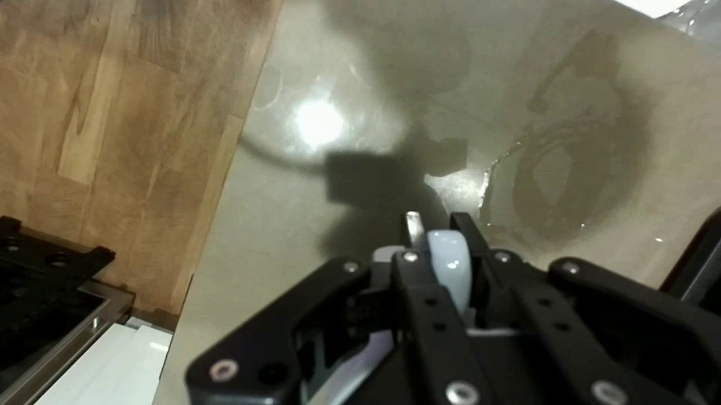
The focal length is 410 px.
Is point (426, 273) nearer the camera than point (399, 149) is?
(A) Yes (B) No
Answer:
(A) Yes
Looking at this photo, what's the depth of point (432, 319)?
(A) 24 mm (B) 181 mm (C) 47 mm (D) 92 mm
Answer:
(D) 92 mm
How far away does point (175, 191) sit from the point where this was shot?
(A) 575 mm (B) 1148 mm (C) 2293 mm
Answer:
(B) 1148 mm
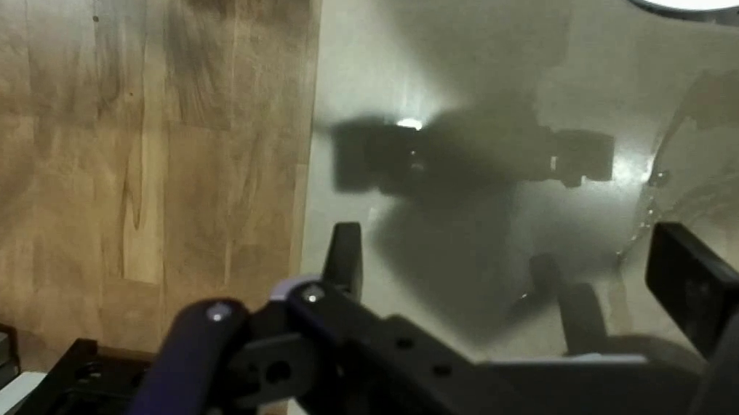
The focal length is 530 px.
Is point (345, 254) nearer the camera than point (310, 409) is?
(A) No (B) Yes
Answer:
(A) No
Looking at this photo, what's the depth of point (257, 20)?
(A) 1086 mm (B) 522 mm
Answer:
(A) 1086 mm
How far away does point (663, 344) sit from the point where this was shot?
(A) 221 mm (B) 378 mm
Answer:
(A) 221 mm
